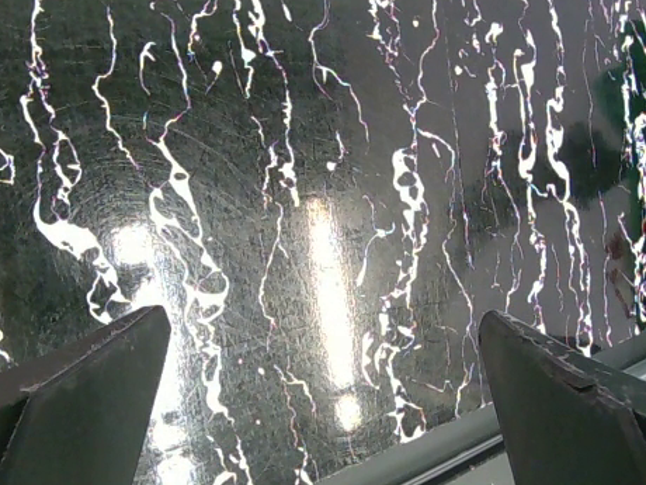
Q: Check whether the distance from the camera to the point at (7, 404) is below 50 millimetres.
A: No.
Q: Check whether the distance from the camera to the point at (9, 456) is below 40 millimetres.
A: No.
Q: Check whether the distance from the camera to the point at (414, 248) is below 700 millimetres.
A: Yes.
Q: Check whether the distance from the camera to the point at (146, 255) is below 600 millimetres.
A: Yes.
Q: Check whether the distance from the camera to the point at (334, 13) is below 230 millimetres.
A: No.
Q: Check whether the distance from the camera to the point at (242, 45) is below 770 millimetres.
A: Yes.
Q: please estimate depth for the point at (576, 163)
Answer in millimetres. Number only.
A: 481
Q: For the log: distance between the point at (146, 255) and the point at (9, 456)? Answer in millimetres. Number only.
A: 221
